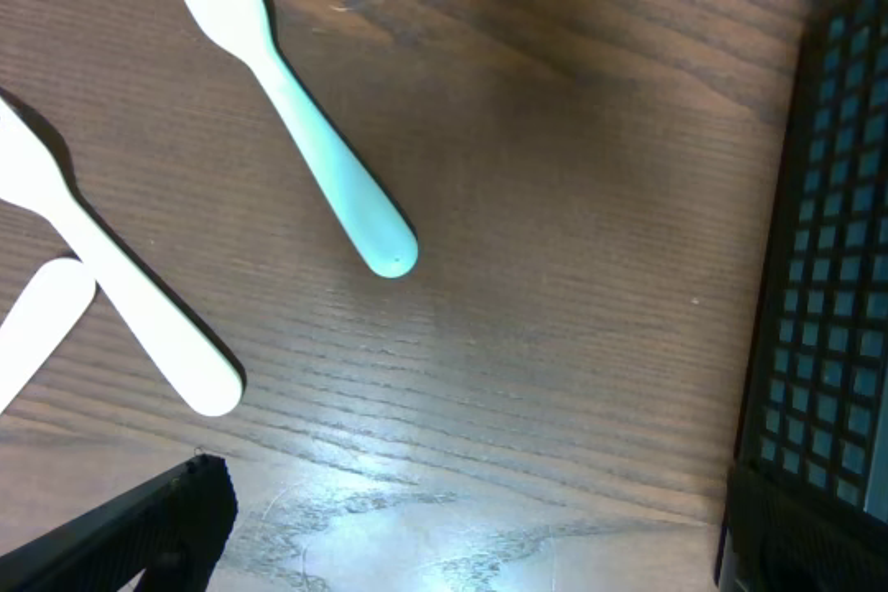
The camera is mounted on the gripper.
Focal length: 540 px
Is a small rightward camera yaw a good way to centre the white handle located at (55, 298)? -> no
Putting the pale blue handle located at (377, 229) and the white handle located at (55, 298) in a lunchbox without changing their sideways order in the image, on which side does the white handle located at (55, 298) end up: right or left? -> left
